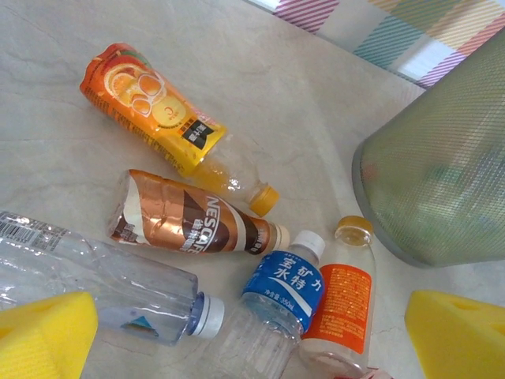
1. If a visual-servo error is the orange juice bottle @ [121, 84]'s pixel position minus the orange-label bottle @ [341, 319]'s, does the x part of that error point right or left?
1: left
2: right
1: left
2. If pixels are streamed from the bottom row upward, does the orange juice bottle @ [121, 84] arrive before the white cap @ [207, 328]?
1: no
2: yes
1: no
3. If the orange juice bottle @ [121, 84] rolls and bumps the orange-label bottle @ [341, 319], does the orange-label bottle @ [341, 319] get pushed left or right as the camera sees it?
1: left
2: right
2: right
